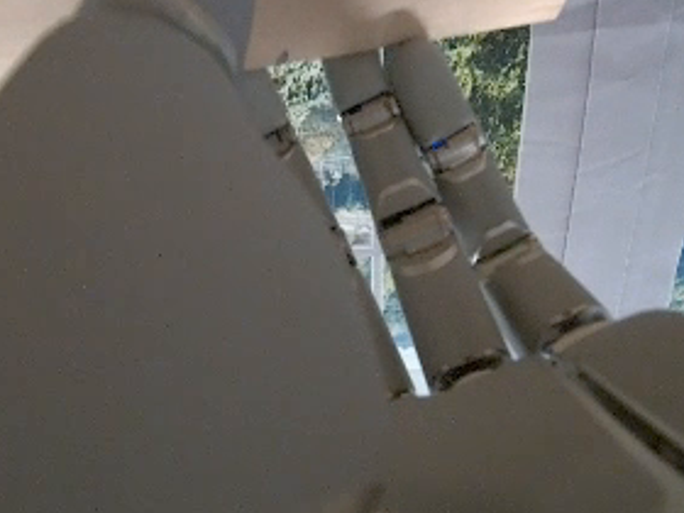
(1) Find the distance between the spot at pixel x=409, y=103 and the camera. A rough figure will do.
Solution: 6 inches
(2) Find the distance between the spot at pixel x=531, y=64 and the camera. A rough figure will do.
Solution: 17 inches
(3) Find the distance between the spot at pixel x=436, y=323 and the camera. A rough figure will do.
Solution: 5 inches
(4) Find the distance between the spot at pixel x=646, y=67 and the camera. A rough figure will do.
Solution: 18 inches
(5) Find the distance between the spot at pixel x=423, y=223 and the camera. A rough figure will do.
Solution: 5 inches
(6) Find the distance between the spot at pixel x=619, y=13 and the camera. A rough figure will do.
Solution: 17 inches
